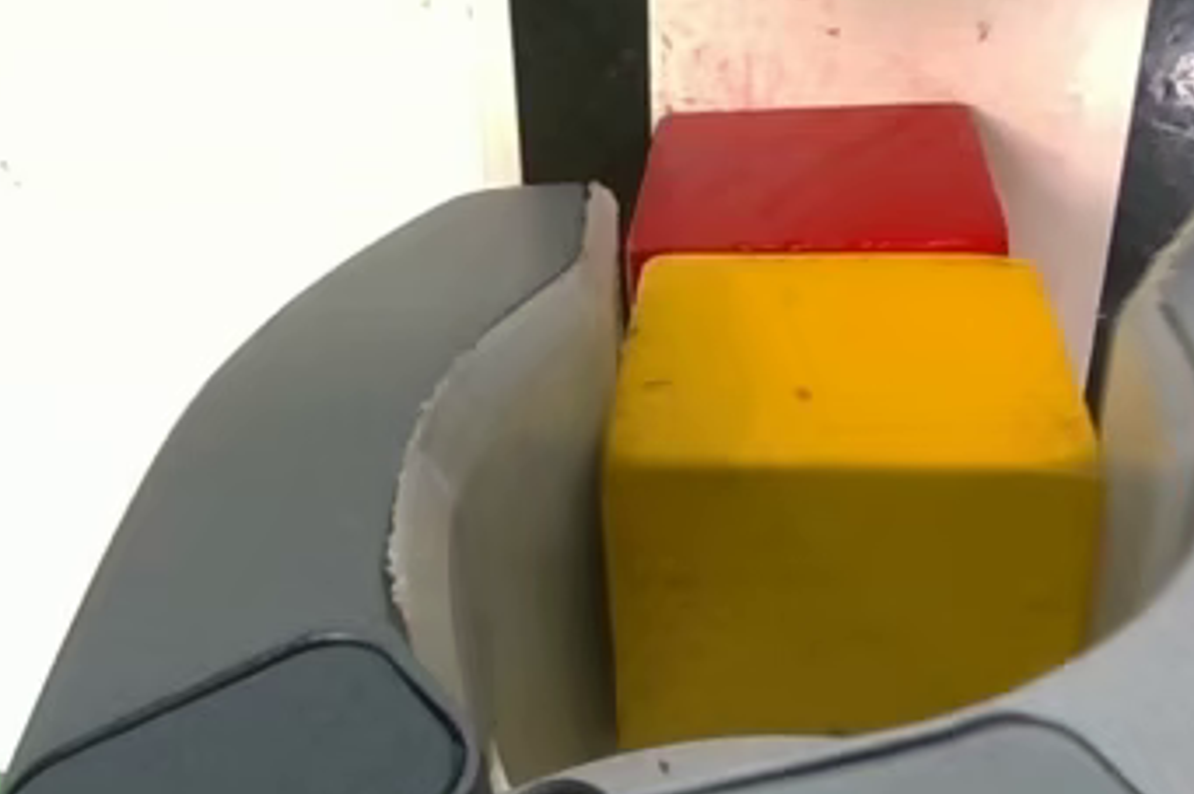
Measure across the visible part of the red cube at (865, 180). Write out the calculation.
Actual size ≈ 4.0 cm
Opposite edges: (638, 198), (991, 171)
Apparent size = sqrt((991 - 638)^2 + (198 - 171)^2) = 354 px
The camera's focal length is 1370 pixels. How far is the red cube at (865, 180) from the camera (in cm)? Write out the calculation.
Distance from the camera = focal length * actual size / apparent size = 1370 * 4.0 / 354 = 15.5 cm
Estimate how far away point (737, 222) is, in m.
0.146
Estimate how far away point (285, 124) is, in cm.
19.0
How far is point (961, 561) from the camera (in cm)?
10.8
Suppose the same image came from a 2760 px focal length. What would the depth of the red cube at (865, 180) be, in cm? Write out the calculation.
Distance from the camera = focal length * actual size / apparent size = 2760 * 4.0 / 354 = 31.2 cm
